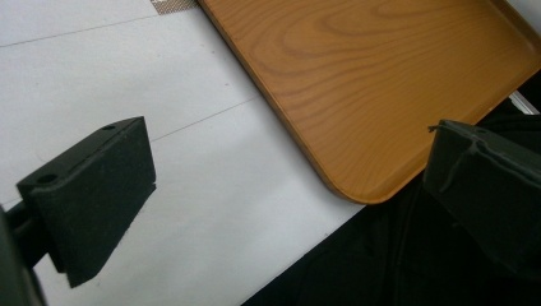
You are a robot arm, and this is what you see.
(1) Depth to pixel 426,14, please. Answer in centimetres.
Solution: 30.4 centimetres
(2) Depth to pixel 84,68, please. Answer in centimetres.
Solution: 17.1 centimetres
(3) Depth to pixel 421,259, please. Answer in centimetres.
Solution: 22.7 centimetres
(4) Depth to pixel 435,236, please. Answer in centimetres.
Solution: 22.7 centimetres
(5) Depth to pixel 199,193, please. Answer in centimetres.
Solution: 16.2 centimetres
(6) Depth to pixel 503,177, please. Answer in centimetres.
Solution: 6.3 centimetres
